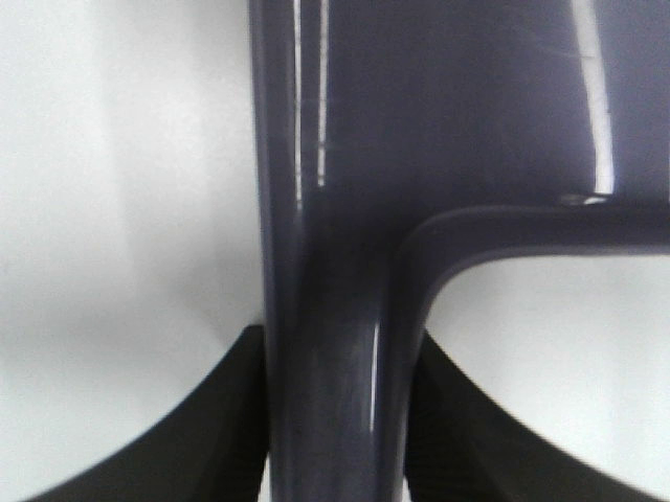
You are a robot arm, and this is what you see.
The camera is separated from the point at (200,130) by 4.4 inches.
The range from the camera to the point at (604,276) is 5.1 inches.
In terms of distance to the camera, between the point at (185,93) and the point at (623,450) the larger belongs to the point at (623,450).
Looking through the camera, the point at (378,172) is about 4.5 inches away.
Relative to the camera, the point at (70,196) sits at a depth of 4.5 inches.
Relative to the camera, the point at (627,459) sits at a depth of 6.0 inches.
